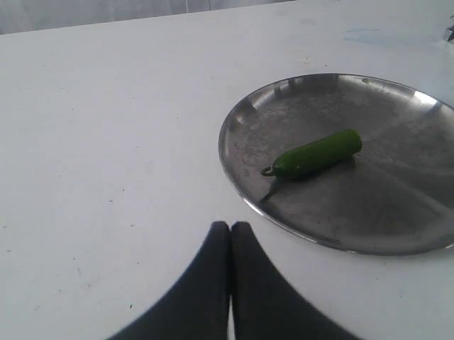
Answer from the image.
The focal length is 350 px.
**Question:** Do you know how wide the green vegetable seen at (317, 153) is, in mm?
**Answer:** 26 mm

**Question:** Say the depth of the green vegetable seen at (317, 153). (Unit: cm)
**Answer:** 30.8 cm

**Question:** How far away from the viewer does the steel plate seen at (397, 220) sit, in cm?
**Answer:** 27.5 cm

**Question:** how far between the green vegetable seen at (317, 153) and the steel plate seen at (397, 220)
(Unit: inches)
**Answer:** 3.2 in

